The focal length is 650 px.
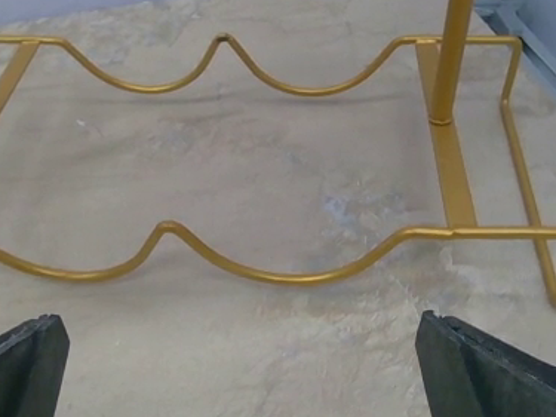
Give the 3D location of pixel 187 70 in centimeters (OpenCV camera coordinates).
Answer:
(-6.1, -9.2, 42.7)

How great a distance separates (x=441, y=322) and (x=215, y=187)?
0.748ft

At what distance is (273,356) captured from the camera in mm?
277

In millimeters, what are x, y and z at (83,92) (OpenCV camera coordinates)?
(-128, -76, 415)

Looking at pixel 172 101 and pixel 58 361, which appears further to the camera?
pixel 172 101

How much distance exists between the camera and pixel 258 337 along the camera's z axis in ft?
0.931

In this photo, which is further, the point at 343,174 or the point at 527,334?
the point at 343,174

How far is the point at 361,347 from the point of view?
28.0cm

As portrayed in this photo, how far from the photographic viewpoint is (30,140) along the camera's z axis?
15.08 inches

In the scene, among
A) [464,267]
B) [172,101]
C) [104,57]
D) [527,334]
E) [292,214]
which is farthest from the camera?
[104,57]

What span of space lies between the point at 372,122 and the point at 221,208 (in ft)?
0.359

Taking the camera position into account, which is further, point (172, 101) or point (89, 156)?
point (172, 101)

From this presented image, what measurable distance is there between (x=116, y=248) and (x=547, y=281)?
0.675 feet

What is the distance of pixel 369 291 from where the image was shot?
0.983ft

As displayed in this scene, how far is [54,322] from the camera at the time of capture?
13.8 cm

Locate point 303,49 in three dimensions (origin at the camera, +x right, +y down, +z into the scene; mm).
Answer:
(17, -108, 439)

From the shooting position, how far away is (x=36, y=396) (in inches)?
4.89

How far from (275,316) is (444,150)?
0.352 ft

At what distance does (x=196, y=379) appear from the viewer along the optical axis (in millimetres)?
270

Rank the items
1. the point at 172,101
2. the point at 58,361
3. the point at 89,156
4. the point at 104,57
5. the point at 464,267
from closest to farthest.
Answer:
the point at 58,361, the point at 464,267, the point at 89,156, the point at 172,101, the point at 104,57

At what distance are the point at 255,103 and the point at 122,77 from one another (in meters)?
0.096

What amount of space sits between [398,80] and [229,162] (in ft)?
0.417

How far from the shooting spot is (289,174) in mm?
355
